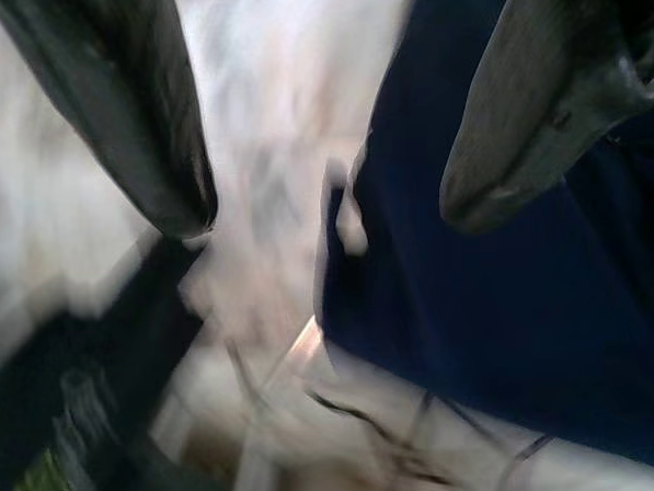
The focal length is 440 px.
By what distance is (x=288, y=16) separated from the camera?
2.602ft

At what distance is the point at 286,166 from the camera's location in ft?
3.064

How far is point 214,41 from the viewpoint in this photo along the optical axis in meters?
0.828

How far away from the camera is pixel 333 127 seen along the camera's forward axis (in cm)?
87.7

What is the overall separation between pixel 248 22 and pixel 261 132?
20.0cm

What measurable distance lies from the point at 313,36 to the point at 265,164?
0.887 feet

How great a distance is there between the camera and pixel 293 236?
1.029 meters

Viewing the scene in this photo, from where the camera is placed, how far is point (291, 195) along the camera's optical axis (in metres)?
0.970

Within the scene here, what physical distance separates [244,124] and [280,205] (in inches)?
7.53

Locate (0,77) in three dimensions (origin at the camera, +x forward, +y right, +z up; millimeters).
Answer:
(942, -702, 362)

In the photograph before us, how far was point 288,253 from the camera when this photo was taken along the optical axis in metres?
1.059

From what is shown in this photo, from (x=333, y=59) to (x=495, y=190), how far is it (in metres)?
0.803

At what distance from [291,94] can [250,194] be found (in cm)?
24.3

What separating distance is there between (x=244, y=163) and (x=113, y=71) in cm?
87.7

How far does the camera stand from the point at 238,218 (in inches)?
40.59

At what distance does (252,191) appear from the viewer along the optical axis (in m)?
0.981

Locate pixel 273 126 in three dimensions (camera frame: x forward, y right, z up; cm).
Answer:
(89.4, -10.9, 23.9)

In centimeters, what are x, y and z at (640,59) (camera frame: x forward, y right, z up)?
(7.5, 5.3, 3.1)
